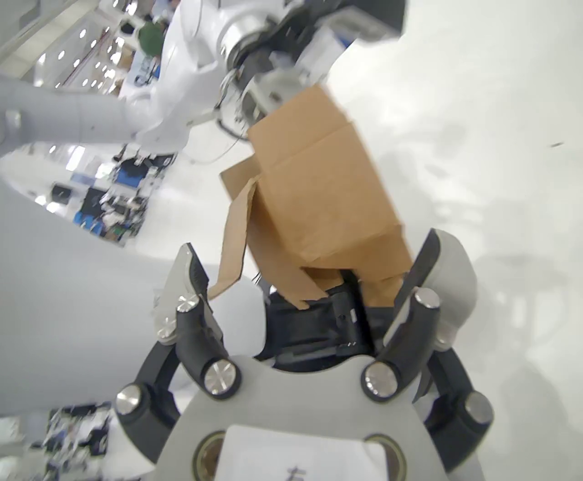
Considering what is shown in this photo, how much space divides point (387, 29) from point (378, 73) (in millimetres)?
366

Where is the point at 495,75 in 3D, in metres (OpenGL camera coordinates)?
(0.275, 0.219, -0.288)

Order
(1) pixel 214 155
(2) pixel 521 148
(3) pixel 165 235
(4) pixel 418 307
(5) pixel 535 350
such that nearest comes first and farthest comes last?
(4) pixel 418 307, (5) pixel 535 350, (2) pixel 521 148, (1) pixel 214 155, (3) pixel 165 235

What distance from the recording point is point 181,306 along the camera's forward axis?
8.3 centimetres

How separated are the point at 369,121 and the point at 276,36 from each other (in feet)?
0.94

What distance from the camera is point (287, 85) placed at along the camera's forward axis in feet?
0.62

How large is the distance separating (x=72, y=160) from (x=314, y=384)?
659.8 centimetres

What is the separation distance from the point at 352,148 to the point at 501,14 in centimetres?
42.1

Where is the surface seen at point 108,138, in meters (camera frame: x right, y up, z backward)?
(-0.321, 0.157, -0.344)

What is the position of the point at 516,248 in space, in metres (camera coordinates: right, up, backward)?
(0.240, -0.019, -0.235)

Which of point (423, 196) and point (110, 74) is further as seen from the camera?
point (110, 74)

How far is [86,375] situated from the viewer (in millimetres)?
217

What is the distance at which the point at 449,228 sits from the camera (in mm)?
285

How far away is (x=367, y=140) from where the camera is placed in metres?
0.41

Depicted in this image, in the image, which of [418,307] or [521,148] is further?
[521,148]

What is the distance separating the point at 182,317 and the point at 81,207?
19.167 feet

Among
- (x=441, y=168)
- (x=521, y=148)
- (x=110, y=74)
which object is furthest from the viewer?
(x=110, y=74)

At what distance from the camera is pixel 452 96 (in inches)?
12.73

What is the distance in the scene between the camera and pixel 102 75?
4.24 metres

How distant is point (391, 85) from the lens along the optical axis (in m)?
0.41

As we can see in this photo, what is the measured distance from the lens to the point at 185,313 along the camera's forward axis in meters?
0.08

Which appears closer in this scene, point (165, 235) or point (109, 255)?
point (109, 255)

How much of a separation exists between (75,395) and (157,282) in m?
0.15
